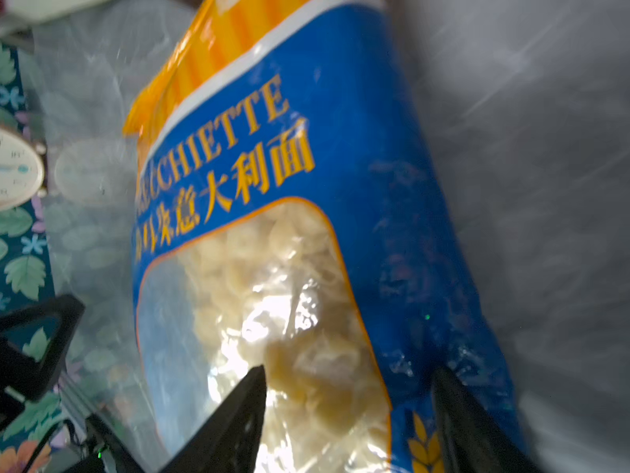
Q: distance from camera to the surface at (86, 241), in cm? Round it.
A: Approx. 39 centimeters.
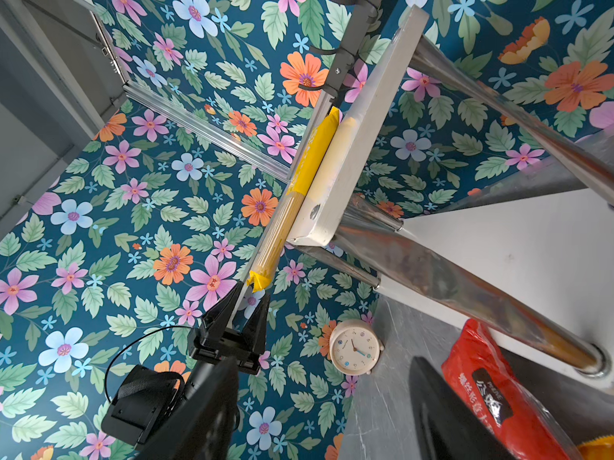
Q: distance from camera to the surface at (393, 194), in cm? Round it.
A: Approx. 73 centimeters.
